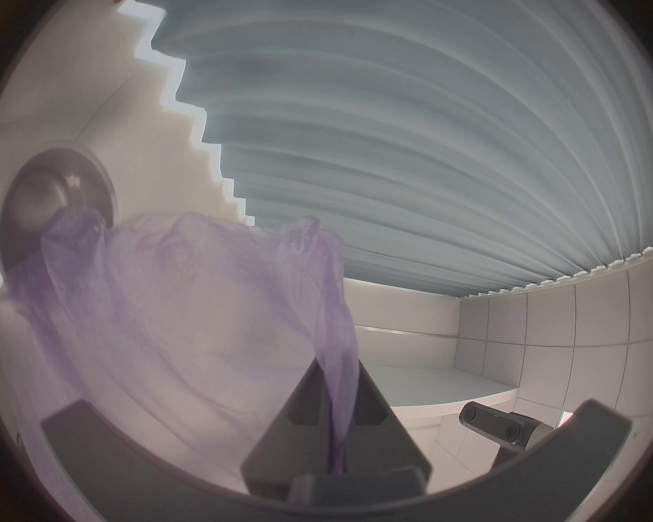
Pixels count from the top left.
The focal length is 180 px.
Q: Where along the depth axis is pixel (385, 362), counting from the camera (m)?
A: 2.063 metres
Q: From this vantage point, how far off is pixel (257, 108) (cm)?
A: 42.8 centimetres
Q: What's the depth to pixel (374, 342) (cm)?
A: 212.1 centimetres
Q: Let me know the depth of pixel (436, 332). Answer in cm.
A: 214.2 centimetres
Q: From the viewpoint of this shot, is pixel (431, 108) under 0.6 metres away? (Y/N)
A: Y
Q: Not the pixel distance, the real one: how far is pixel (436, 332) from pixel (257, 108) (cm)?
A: 279.4 centimetres
